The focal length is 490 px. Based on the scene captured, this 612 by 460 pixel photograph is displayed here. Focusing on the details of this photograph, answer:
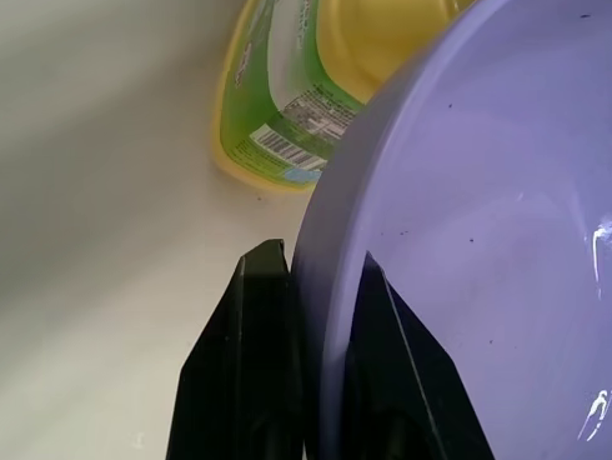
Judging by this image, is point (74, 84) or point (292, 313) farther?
point (74, 84)

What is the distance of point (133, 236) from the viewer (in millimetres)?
238

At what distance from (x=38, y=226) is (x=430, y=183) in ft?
0.61

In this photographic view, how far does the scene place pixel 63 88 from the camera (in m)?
0.23

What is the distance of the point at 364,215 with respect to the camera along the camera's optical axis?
2.52 inches

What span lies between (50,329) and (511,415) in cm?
19.1

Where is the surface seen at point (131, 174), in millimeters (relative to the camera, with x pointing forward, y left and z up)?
(239, 87, 28)

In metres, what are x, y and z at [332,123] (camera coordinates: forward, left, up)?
(0.161, -0.009, 0.035)

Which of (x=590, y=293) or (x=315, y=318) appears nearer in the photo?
(x=315, y=318)

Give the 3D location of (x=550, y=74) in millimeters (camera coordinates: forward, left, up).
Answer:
(119, -58, 37)

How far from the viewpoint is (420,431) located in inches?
2.31

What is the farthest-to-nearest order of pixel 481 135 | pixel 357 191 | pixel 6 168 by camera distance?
pixel 6 168 > pixel 481 135 > pixel 357 191

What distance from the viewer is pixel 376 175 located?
0.06 meters

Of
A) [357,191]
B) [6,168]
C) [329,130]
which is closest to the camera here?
[357,191]

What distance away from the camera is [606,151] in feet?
0.46

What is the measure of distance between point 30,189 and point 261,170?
10.8 cm

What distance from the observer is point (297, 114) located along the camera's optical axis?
6.63 inches

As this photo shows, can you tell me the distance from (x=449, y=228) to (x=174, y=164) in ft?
0.53

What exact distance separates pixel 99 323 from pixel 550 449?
0.19 m

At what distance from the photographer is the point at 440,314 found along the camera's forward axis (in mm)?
128

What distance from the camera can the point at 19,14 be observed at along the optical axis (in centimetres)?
22.1

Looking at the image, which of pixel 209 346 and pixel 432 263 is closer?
pixel 209 346

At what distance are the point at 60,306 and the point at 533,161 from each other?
20.3cm
